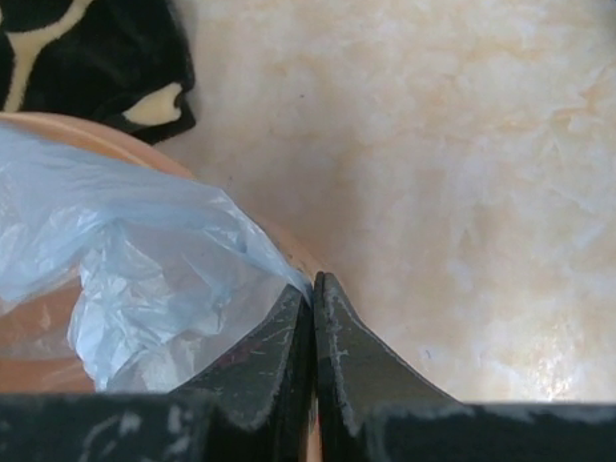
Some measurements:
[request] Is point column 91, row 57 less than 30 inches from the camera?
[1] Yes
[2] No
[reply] [1] Yes
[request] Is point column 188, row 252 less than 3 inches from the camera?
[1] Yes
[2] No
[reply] [2] No
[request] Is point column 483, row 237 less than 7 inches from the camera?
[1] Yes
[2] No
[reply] [2] No
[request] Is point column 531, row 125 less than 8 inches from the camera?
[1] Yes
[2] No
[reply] [2] No
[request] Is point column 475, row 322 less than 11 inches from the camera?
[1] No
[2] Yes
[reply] [1] No
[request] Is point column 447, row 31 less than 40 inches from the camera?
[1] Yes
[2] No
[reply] [1] Yes
